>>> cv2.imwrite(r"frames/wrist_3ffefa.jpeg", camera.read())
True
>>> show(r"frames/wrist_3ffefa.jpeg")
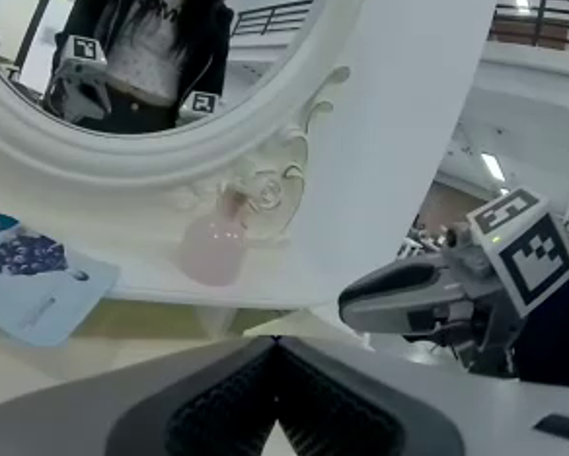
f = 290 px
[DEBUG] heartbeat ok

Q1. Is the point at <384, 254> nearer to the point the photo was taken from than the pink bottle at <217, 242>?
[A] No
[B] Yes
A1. A

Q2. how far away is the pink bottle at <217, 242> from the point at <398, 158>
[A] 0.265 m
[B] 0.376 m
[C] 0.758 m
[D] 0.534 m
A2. D

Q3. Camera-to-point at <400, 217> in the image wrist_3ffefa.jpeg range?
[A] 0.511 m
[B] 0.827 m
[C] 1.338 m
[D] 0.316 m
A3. B

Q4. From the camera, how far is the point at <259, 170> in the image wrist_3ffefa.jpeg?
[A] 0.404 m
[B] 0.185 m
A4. A

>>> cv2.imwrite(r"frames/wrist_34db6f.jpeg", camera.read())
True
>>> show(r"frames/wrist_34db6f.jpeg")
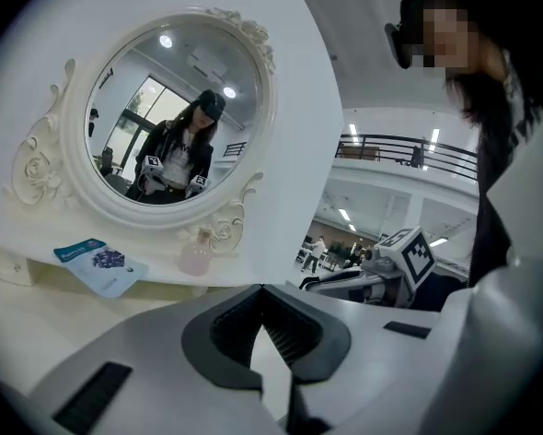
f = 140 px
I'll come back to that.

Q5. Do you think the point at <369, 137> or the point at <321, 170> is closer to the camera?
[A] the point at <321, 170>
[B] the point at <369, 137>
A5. A

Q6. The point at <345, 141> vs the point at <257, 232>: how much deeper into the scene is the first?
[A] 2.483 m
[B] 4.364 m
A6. A

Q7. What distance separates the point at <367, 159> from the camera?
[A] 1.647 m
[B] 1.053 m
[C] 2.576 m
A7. C

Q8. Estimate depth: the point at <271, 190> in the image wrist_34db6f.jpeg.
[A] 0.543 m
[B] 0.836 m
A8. A

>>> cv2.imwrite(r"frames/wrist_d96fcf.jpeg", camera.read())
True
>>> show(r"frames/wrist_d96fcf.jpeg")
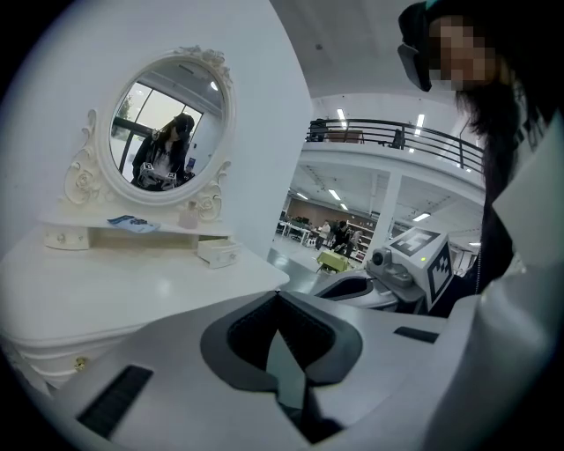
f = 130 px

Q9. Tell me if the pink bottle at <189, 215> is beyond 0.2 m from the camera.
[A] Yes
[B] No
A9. A

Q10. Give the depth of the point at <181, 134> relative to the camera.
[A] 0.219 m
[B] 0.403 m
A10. B

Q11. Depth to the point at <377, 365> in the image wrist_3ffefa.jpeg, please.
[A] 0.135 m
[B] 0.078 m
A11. B

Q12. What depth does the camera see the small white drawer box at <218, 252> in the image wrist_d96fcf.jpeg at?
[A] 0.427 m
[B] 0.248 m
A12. A

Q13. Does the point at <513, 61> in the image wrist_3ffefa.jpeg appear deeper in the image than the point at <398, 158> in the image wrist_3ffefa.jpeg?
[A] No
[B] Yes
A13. B

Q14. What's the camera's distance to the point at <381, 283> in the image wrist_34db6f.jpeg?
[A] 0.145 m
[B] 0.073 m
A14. A

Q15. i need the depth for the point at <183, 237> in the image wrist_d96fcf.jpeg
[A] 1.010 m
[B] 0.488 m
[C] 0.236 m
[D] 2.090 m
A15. B

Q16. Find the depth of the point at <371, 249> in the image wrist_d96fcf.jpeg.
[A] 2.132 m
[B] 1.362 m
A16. A

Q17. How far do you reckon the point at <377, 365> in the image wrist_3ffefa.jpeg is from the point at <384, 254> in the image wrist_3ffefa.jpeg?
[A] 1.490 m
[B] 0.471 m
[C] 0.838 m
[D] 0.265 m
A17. C

